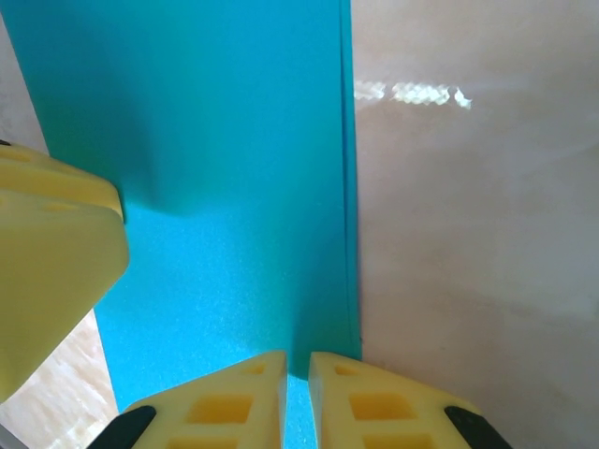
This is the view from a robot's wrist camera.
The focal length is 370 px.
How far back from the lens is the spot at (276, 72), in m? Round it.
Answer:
0.07 m
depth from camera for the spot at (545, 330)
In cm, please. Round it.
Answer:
6 cm
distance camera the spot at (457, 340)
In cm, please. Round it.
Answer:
7 cm
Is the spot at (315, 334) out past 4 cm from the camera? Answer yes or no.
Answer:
yes
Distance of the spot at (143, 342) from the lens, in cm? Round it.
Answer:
13 cm
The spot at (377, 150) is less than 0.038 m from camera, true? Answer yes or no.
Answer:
no
